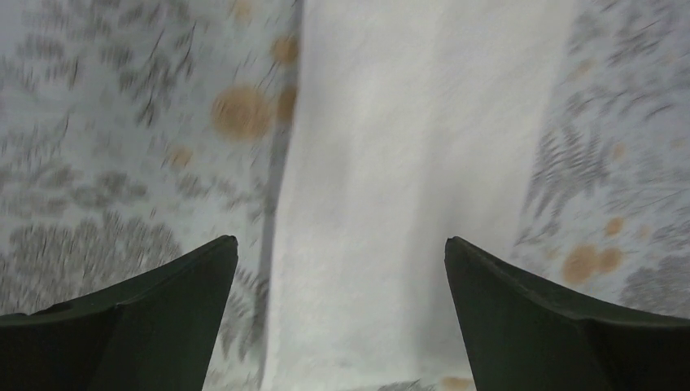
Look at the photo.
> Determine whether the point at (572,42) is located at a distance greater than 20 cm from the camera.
Yes.
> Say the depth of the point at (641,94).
Around 35.0 cm.
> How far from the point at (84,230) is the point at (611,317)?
Around 28.9 cm.
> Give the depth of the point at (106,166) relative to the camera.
Around 23.4 cm.
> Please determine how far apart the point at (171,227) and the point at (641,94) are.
Around 45.4 cm.
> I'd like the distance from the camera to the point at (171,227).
Around 25.4 cm.
